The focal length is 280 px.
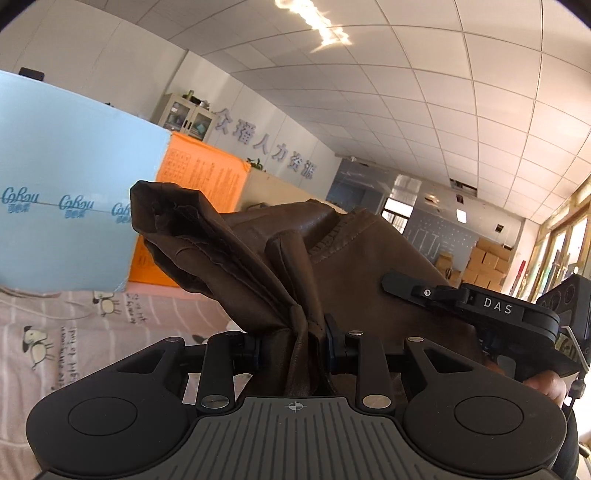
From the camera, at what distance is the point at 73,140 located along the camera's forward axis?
233 millimetres

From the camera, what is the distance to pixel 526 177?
2.586m

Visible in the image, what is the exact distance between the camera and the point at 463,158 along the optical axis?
10.680 feet

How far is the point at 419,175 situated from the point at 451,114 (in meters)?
2.652

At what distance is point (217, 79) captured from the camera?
3492 mm

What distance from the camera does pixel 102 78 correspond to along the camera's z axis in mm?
2336

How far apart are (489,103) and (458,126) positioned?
725 mm

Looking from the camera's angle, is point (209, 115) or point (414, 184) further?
point (414, 184)

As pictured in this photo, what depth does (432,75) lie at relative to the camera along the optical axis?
194.3 cm

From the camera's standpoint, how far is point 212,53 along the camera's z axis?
2973 mm

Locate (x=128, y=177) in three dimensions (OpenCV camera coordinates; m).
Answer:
(-0.242, -0.110, 0.332)

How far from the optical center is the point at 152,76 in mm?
2832

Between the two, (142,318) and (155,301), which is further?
(155,301)

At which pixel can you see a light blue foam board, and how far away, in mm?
[67, 207], 261 mm

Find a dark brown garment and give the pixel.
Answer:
[332, 255]

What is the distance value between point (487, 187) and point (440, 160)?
3.170 feet

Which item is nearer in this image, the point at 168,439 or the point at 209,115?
the point at 168,439

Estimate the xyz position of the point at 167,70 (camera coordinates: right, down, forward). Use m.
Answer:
(-1.837, -2.588, 2.937)

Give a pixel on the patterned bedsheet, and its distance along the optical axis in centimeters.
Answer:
[74,332], 22.1 centimeters

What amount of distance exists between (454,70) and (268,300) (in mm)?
2643
